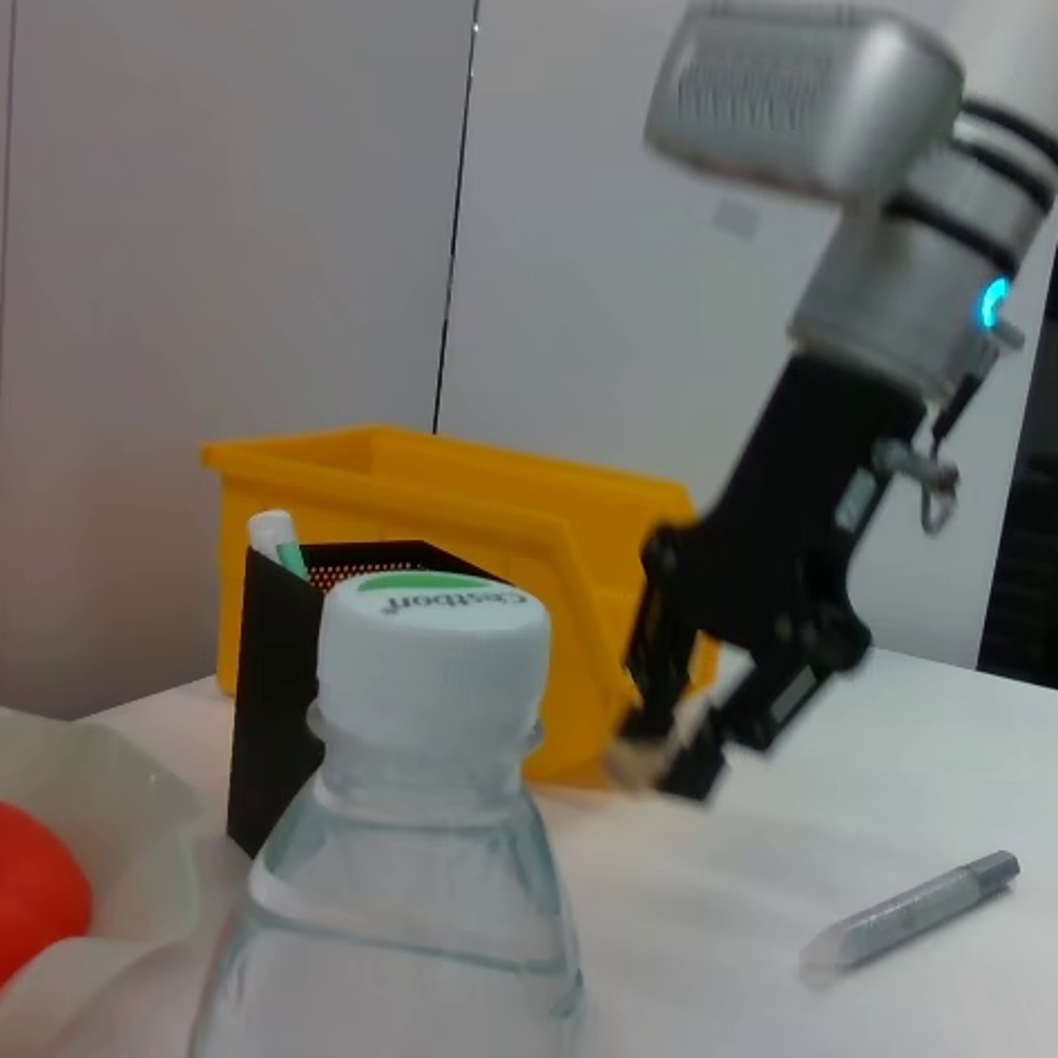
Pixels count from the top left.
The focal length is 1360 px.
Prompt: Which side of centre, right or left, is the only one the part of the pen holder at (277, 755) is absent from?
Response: right

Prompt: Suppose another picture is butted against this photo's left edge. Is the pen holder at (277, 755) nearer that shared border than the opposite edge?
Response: yes

